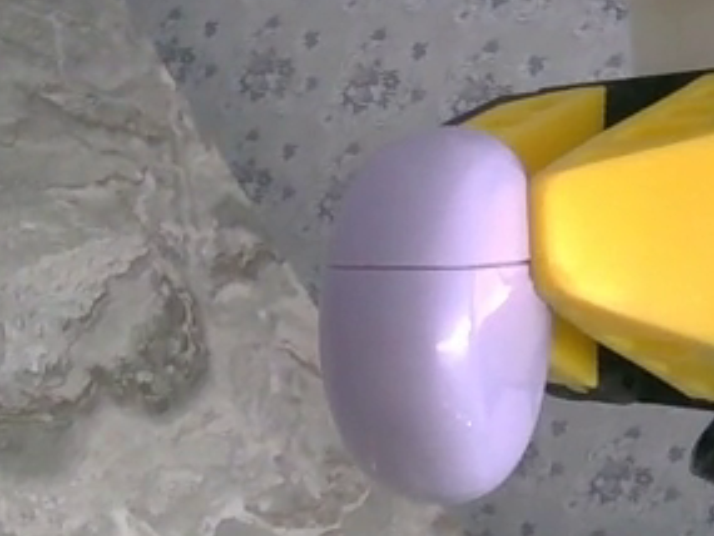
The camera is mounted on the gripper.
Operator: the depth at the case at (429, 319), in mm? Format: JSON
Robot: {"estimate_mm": 114}
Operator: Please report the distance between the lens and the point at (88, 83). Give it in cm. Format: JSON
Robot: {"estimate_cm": 62.6}
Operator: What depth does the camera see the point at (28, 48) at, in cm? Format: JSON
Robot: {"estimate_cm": 59.3}
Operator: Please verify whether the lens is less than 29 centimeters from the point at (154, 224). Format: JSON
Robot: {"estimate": false}
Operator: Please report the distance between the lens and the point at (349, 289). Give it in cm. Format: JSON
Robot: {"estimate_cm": 11.7}
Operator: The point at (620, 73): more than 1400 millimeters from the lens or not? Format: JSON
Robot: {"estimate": false}
